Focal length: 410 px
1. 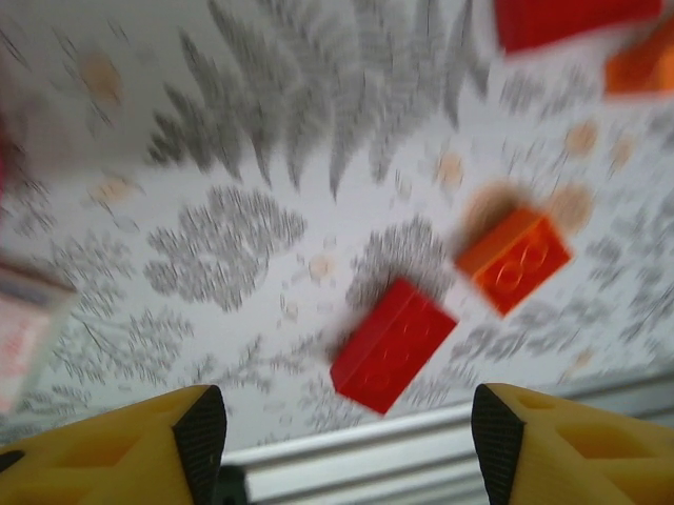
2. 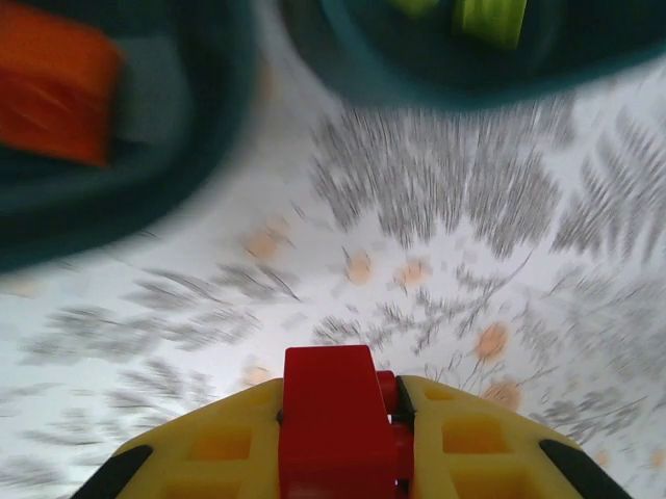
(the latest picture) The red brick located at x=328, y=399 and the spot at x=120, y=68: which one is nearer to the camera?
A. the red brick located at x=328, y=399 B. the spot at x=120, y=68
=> A. the red brick located at x=328, y=399
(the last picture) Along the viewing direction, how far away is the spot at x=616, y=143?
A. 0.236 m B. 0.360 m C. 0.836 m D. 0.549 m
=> A. 0.236 m
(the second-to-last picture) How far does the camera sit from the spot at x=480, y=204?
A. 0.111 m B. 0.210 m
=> B. 0.210 m
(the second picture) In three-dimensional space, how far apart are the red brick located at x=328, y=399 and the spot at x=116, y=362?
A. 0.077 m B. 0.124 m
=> B. 0.124 m
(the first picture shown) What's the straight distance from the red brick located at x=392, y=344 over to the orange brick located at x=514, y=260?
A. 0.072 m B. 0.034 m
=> A. 0.072 m
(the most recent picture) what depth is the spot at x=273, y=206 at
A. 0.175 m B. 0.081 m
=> A. 0.175 m
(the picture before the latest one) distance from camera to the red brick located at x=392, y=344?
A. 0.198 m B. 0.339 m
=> A. 0.198 m
